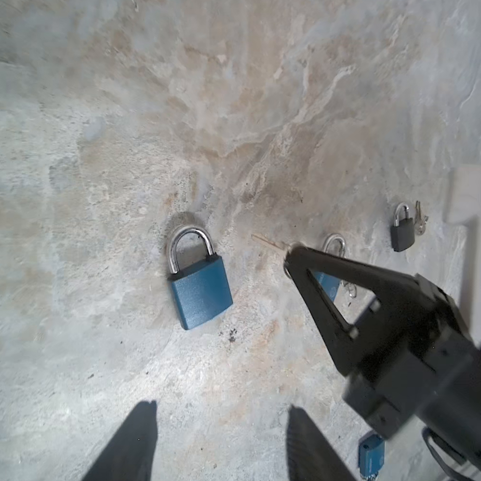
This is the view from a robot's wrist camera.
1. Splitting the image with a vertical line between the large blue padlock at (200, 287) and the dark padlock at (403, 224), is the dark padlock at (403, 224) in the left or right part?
right
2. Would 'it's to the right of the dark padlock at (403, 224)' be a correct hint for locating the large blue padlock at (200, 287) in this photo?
no
